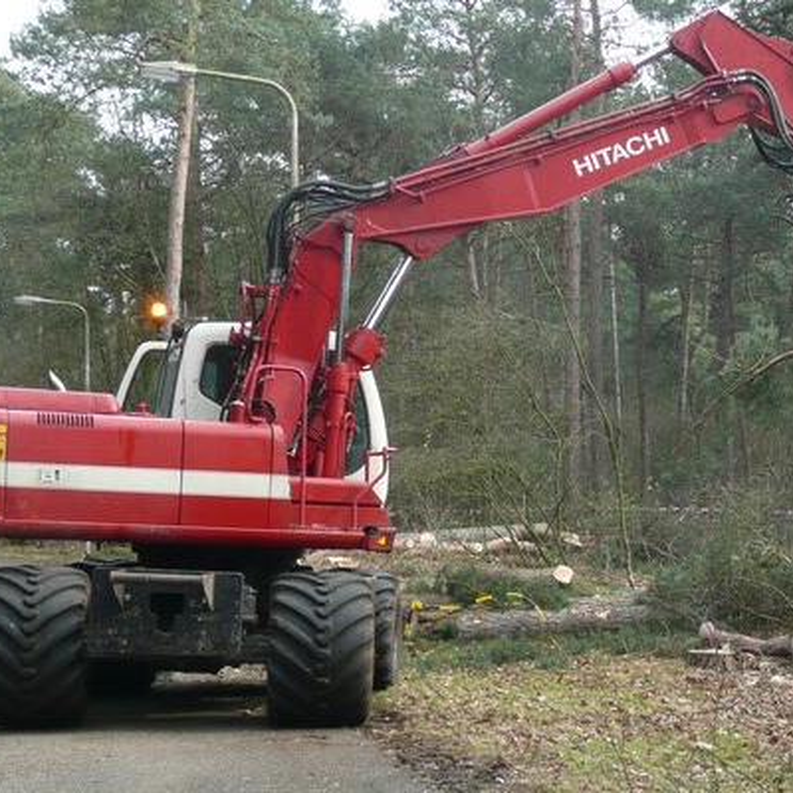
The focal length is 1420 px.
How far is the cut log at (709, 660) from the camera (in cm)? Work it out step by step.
Edge pixels: (686, 659), (736, 659)
Physical size ≈ 39.8 cm
Size in pixels = 736 − 686 = 50 px
Depth = focal length × physical size / size in pixels = 1420 × 39.8 / 50 = 1130.3 cm
